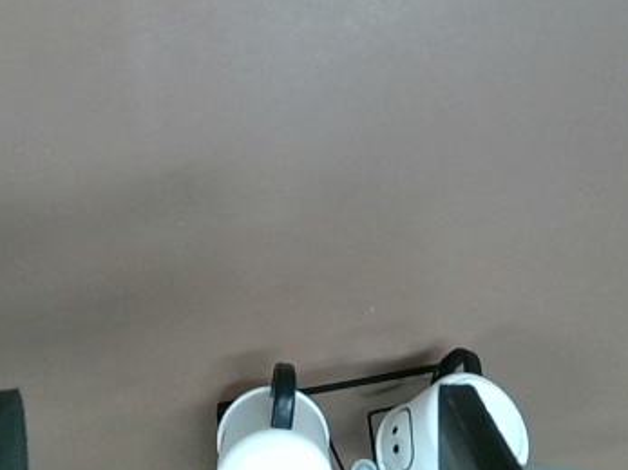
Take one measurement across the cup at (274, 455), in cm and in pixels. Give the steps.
True size ≈ 8.0 cm
Endpoints: (219, 455), (328, 455)
Apparent size = 328 - 219 = 109 px
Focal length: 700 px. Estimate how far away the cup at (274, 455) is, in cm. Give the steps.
Depth = focal length × true size / apparent size = 700 × 8.0 / 109 = 51.4 cm
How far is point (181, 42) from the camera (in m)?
0.610
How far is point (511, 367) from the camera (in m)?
0.660
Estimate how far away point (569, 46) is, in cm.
62.7
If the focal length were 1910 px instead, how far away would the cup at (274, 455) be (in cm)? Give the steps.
Depth = focal length × true size / apparent size = 1910 × 8.0 / 109 = 140.2 cm
